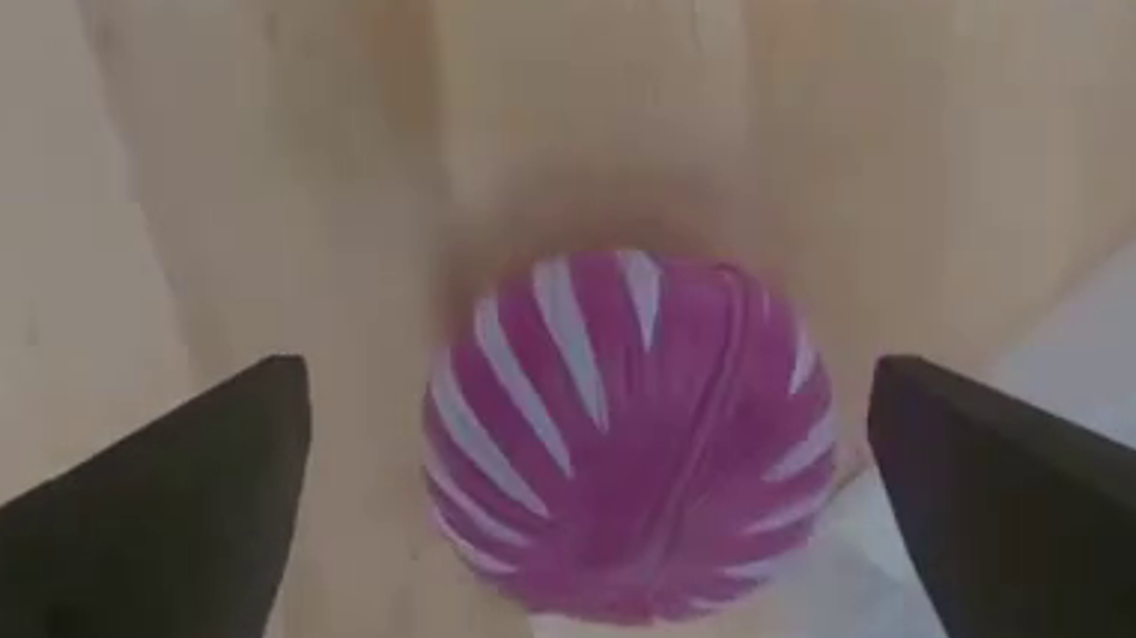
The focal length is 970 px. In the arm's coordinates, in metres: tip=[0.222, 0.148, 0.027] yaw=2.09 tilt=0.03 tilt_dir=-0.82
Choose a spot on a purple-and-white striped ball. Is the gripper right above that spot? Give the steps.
Purple-and-white striped ball: pixel (570, 484)
Where the gripper would land: (592, 246)
Error right in the image ≈ -0.004 m
Error up in the image ≈ -0.019 m
Image right, in the arm's axes = (cos(yaw), sin(yaw)) = (cos(2.09), sin(2.09)) = (-0.496, 0.868)
Image up, in the arm's axes = (-sin(yaw), cos(yaw)) = (-0.868, -0.496)
Move = error right · image right + error up · image up = -0.004 · (-0.496, 0.868) + (-0.019) · (-0.868, -0.496) = (0.018, 0.006) m
Target = tip + move = (0.222, 0.148) + (0.018, 0.006) = (0.240, 0.154) m
Length of the move = √(0.018² + 0.006²) = 0.019 m
Lined up (within 0.02 m)? 0.019 < 0.02, so yes
